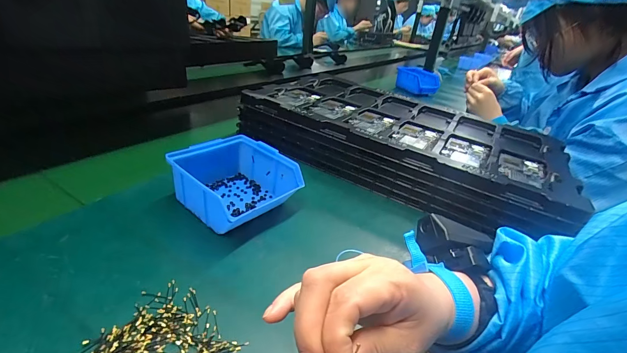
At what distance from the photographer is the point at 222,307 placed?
0.28 m

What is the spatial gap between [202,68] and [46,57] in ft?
1.59

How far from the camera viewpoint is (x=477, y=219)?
1.428 ft

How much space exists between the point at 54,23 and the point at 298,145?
535 mm

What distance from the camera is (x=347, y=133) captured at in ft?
1.61

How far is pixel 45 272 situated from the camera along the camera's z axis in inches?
11.42

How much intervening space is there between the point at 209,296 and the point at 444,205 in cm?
33.9

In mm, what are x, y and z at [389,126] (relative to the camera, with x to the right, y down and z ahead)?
(138, -91, 561)

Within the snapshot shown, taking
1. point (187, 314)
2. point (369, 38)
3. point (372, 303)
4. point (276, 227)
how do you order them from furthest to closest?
point (369, 38) > point (276, 227) > point (187, 314) > point (372, 303)

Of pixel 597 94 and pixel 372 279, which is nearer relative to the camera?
pixel 372 279

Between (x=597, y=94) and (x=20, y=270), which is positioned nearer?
(x=20, y=270)

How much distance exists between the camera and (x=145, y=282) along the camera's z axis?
11.63 inches

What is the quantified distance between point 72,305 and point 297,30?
193.1 centimetres

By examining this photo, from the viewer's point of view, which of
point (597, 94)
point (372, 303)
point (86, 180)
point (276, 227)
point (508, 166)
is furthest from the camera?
point (597, 94)

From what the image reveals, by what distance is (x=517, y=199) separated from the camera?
406 mm

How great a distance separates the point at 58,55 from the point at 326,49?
5.192ft

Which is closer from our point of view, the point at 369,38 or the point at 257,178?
the point at 257,178

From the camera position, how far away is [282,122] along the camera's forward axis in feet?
1.76

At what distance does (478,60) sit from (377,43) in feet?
2.67

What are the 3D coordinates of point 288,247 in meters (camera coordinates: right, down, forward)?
(-0.029, 0.084, 0.365)

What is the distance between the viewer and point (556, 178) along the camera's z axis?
0.46 metres

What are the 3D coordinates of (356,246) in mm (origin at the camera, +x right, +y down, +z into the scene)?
(54, 88, 390)

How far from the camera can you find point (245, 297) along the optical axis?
11.62 inches
